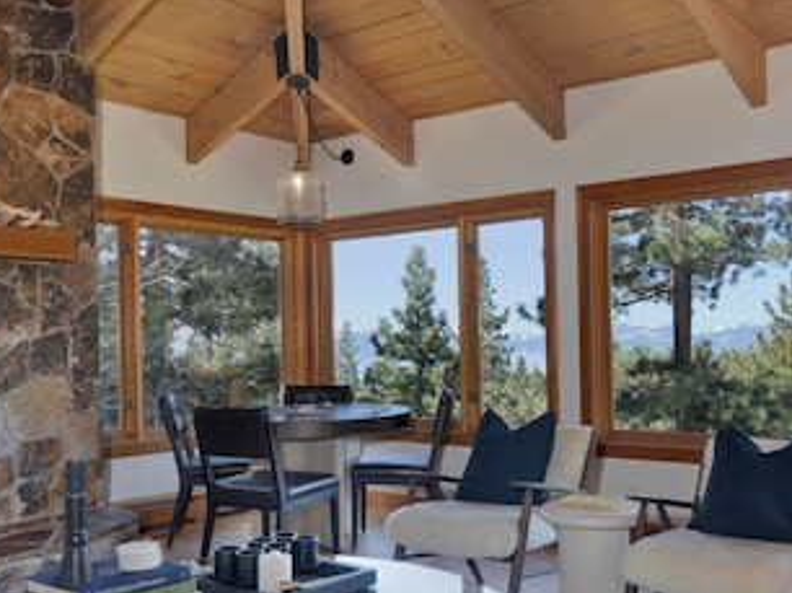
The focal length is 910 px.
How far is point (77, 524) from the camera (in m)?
2.161
